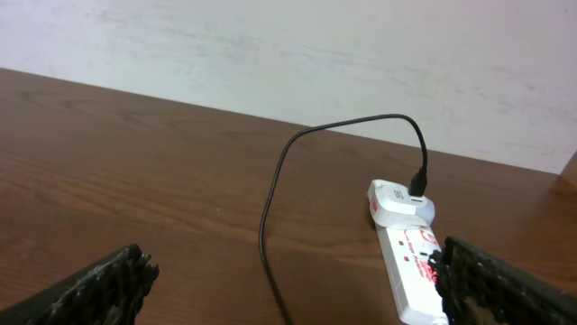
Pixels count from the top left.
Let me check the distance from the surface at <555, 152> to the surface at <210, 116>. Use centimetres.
72.1
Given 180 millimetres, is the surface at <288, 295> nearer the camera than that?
no
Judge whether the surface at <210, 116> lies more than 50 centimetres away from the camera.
yes
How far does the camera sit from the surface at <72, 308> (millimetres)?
61
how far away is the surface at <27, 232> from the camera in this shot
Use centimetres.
29.0
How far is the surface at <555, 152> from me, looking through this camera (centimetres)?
60.7
